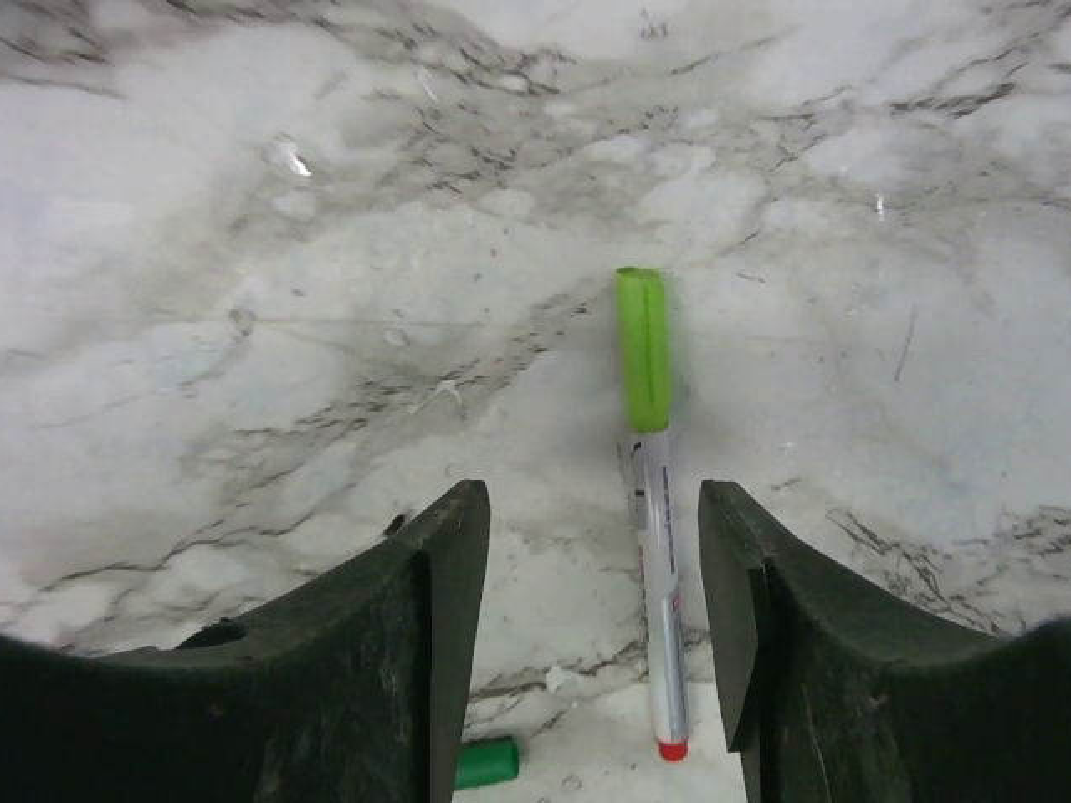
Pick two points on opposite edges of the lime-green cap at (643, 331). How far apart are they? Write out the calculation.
Real span ≈ 4.2 cm
Opposite edges: (639, 268), (650, 432)
Span in pixels = sqrt((650 - 639)^2 + (432 - 268)^2) = 164 px
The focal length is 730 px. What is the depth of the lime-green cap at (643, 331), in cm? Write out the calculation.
Distance from the camera = focal length * real span / span in pixels = 730 * 4.2 / 164 = 18.7 cm
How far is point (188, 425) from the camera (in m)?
0.199
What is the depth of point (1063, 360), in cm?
19.3
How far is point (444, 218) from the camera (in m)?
0.186
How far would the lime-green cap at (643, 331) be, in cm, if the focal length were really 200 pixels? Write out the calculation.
Distance from the camera = focal length * real span / span in pixels = 200 * 4.2 / 164 = 5.1 cm
